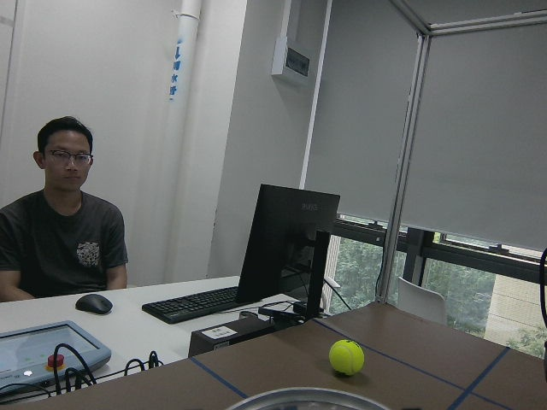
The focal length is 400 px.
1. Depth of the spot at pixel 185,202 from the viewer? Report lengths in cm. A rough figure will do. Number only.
252
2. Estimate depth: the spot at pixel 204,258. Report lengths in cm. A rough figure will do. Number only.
240
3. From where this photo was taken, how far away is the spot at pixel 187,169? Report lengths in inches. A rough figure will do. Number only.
99
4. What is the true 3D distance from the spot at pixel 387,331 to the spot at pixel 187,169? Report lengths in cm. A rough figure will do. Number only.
178
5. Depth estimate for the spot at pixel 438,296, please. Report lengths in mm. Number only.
1903
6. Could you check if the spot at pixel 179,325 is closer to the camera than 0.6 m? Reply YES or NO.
NO
